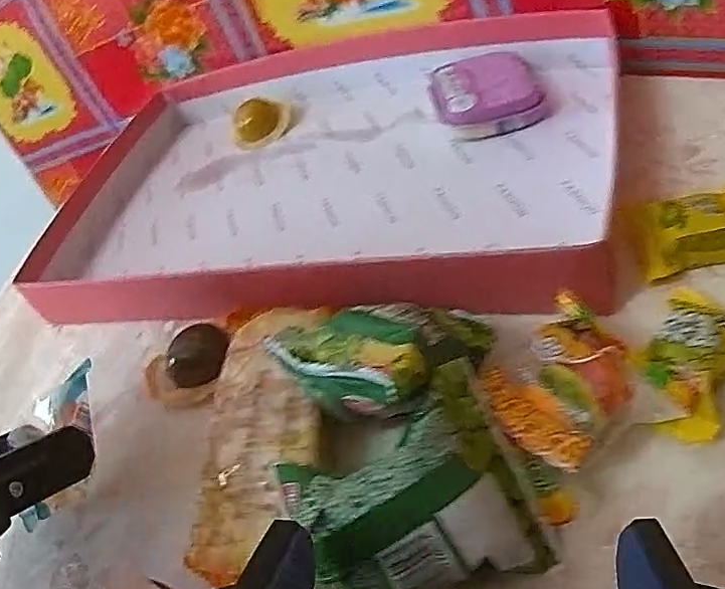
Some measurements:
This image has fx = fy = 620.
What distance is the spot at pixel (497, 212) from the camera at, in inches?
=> Approximately 9.2 in.
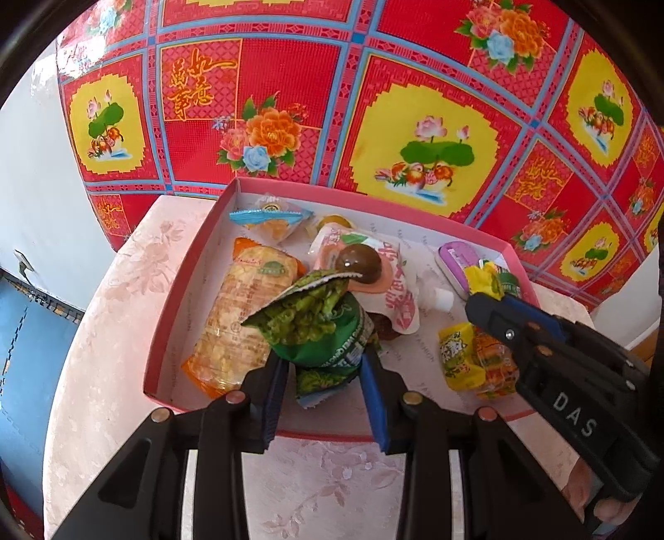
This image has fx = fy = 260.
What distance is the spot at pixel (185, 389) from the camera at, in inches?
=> Approximately 4.5 in.
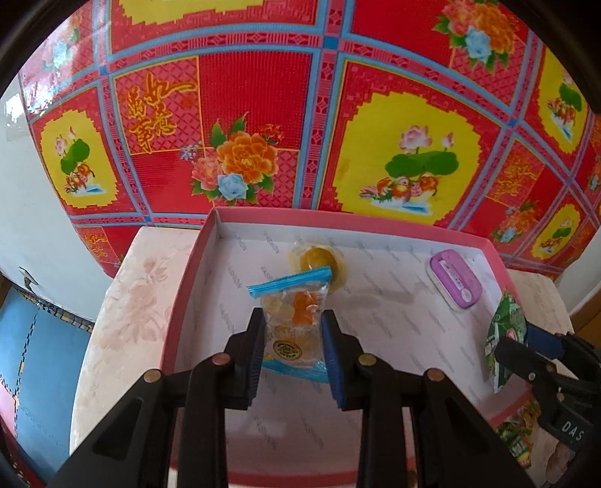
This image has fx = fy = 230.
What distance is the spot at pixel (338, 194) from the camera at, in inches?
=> Approximately 6.5 in.
